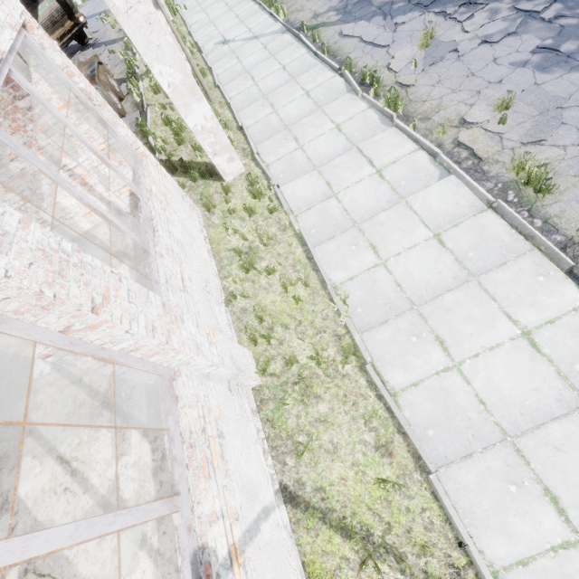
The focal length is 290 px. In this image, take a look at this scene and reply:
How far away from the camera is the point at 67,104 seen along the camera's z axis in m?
4.68

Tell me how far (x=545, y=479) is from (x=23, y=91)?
870 cm

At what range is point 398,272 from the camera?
4965 millimetres

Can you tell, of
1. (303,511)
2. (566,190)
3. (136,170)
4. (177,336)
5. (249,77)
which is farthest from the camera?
(249,77)

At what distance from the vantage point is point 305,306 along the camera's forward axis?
5.26 m

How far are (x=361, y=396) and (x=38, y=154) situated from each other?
22.3 ft

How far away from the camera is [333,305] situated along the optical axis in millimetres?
4902

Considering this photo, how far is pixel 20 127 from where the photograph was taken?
470 cm

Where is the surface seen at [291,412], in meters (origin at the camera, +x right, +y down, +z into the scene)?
(0.04, 1.91, 4.52)

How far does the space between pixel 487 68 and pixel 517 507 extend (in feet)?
26.9

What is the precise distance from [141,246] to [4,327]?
2.41m

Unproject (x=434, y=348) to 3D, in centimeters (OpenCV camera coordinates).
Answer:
(214, 87, 427)

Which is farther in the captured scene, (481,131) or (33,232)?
(481,131)

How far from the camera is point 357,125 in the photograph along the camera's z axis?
273 inches

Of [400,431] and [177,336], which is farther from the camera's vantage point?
[400,431]

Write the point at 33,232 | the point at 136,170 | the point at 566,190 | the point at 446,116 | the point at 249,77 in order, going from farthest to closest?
the point at 249,77
the point at 446,116
the point at 136,170
the point at 566,190
the point at 33,232

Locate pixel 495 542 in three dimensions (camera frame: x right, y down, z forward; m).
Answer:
(2.28, 2.81, 3.21)

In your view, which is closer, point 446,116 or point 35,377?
point 35,377

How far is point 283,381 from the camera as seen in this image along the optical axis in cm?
478

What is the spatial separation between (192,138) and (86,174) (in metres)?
4.44

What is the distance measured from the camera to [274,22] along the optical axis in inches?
432

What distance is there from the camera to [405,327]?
4.53m

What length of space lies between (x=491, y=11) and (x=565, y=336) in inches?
327
